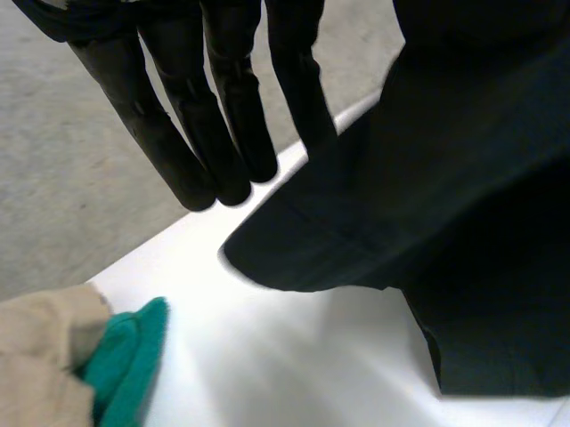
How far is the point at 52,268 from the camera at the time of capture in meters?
0.523

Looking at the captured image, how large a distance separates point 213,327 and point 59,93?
1.322 feet

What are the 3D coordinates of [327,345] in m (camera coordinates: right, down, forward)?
(0.029, 0.091, 0.246)

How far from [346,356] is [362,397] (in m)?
0.031

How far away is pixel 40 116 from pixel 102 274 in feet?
0.800

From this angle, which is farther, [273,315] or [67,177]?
[67,177]

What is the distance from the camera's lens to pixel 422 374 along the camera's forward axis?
0.662 ft

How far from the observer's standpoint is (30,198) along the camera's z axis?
0.490 m

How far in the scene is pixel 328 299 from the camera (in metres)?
0.283

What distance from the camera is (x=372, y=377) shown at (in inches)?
8.39

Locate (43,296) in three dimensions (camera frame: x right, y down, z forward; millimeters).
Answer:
(-249, 82, 355)

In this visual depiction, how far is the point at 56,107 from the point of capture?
18.98 inches

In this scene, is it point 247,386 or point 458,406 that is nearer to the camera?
point 458,406

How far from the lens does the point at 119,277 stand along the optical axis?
1.663ft

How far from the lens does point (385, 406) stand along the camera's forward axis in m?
0.195

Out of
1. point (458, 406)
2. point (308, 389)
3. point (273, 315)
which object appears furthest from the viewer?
point (273, 315)

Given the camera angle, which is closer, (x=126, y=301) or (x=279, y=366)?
(x=279, y=366)

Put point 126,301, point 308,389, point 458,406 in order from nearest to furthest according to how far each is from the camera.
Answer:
point 458,406, point 308,389, point 126,301

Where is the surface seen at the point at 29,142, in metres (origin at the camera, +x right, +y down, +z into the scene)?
(-0.351, -0.101, 0.475)

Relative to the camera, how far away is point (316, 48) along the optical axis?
670 millimetres

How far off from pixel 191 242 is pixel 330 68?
449 mm

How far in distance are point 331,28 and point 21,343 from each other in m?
0.685

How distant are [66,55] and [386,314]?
1.718 ft
